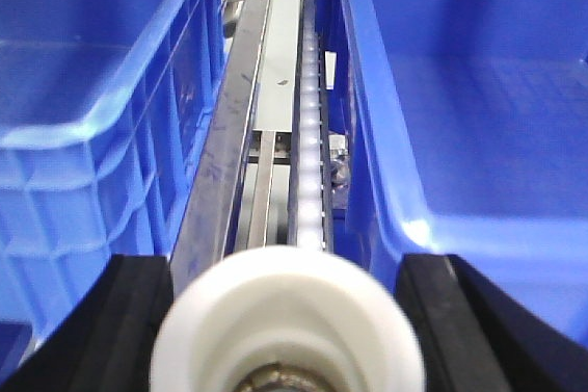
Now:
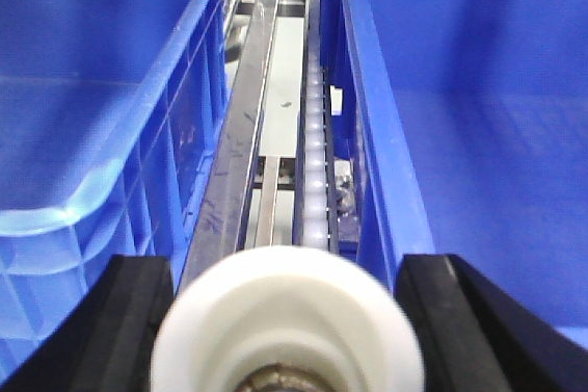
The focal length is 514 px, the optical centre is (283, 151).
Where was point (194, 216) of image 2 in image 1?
[195, 166]
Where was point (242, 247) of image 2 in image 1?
[240, 188]
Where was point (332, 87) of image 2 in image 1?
[327, 53]
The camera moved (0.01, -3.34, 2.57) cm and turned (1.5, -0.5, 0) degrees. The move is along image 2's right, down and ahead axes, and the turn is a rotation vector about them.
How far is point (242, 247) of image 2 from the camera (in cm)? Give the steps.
In image 1: (240, 188)
Lens distortion: small
Without the rotation = (240, 188) rotated by (-1.5, 0.5, 0) degrees = (244, 202)
Shift in y = 202 − 247 = -45 px
Pixels from centre = 202 − 151 = 51 px
Depth = (focal length × move down − pixels from centre × move ahead) / shift = (514 × (-3.34) − 51 × 2.57) / (-45) = (-1716.76 − 131.07) / (-45) = -1847.83 / (-45) = 41.1 cm
